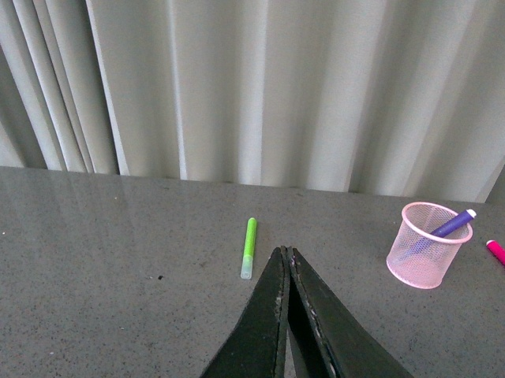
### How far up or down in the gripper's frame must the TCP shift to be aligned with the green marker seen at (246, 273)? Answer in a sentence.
It's 10.2 inches down.

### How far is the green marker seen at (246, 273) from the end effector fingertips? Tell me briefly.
Looks like 14.4 inches.

